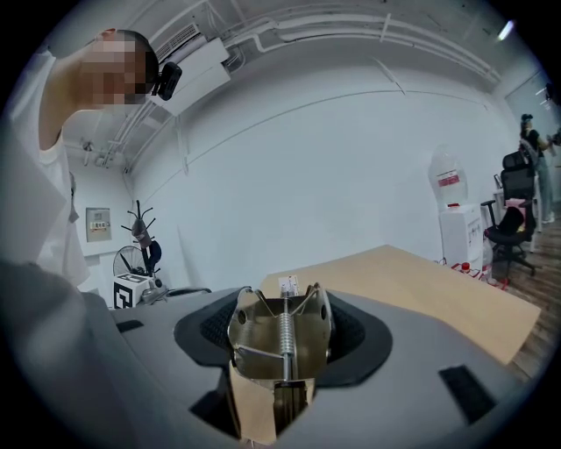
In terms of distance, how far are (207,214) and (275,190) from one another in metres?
0.761

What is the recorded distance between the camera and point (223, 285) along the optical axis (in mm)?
1246

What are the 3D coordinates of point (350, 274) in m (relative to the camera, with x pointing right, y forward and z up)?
(0.388, 0.679, -0.288)

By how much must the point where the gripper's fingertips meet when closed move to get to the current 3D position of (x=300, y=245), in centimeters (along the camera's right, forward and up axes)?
(15.4, 94.9, -12.9)

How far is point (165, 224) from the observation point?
1.461 meters

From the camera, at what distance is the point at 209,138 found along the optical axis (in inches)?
49.27

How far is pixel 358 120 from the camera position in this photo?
907mm

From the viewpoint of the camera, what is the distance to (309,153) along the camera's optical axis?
101.5 centimetres

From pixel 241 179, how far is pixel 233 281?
0.997m

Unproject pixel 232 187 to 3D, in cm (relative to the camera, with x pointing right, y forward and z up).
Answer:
(-46.4, 118.3, 34.2)

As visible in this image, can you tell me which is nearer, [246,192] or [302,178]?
[302,178]

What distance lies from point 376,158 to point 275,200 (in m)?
0.923

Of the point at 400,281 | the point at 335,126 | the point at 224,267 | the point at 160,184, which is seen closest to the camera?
the point at 400,281

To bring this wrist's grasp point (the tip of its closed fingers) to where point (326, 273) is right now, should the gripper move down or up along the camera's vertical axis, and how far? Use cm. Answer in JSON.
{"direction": "down", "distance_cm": 26.9}

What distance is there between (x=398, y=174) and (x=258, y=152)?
1237 mm

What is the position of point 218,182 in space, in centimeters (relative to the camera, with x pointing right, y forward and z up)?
(-63.2, 122.0, 40.6)

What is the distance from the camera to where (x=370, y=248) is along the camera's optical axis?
0.928 m

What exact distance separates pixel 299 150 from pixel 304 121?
1.006ft

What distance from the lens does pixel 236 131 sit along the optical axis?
1169 mm

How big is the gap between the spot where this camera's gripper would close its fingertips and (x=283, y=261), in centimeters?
102.1

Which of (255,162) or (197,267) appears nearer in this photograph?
(255,162)

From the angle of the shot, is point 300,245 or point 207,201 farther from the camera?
point 207,201

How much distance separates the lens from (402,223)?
0.859 meters

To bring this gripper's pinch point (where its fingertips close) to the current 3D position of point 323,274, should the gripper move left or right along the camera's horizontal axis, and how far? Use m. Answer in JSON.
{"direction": "right", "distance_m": 0.267}

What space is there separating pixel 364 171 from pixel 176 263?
2.298 m

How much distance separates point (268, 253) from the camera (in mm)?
1119

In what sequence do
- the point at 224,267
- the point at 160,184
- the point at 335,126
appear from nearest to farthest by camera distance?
the point at 335,126
the point at 224,267
the point at 160,184
